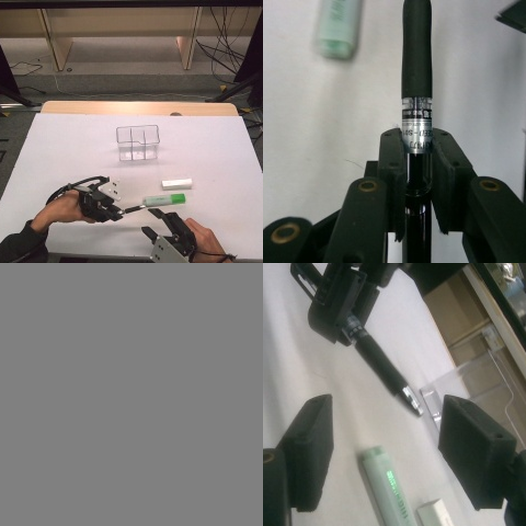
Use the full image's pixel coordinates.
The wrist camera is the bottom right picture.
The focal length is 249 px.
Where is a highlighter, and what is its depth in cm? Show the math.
Pixel: (388, 487)
Edge pixels: (373, 499), (400, 488)
Span in the image = sqrt((400 - 373)**2 + (499 - 488)**2) = 29 px
Physical span ~ 2.3 cm
Depth = focal length * physical span / span in the image = 249 * 2.3 / 29 = 19.7 cm
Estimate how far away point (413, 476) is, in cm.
24.6
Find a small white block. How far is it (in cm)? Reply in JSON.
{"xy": [437, 517], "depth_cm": 21.1}
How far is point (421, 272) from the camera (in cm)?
147.3
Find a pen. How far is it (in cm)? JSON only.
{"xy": [382, 367], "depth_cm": 14.5}
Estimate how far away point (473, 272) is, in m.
1.557
